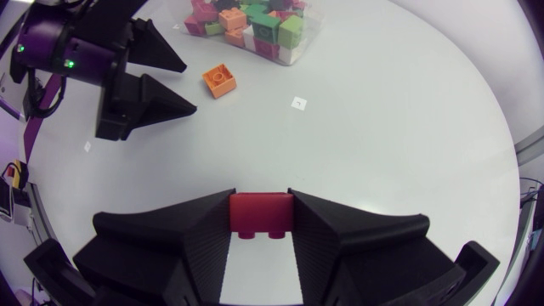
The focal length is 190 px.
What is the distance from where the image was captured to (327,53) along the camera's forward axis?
25.6 cm

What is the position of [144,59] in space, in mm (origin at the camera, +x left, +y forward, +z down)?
(143, 182, -99)

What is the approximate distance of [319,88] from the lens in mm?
234

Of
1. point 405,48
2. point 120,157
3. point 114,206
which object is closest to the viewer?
point 114,206

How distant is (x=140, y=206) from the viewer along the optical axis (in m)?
0.19

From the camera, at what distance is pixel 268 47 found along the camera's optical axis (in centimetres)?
22.7

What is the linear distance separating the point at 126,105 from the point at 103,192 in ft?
0.63

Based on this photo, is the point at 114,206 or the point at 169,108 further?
the point at 114,206

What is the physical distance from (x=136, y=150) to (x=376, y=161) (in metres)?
0.30

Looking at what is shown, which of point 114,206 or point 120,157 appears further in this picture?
point 120,157

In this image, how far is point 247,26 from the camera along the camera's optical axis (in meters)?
0.21

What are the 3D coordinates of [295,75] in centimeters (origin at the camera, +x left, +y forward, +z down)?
(-4.1, 24.3, -9.0)

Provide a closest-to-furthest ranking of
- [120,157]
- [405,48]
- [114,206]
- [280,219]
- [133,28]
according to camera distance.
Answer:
[280,219] → [133,28] → [114,206] → [120,157] → [405,48]

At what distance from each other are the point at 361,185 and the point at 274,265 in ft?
0.41

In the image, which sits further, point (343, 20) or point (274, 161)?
point (343, 20)

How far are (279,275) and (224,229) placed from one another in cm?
13.1

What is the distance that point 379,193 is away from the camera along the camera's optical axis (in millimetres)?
185

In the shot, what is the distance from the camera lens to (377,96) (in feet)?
0.75

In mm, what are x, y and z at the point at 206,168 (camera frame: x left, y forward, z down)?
(64, 205, 28)

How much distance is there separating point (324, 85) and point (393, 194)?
0.528ft

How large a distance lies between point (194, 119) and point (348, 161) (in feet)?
0.62

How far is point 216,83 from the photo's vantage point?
0.22 metres

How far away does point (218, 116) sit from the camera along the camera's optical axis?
227 millimetres
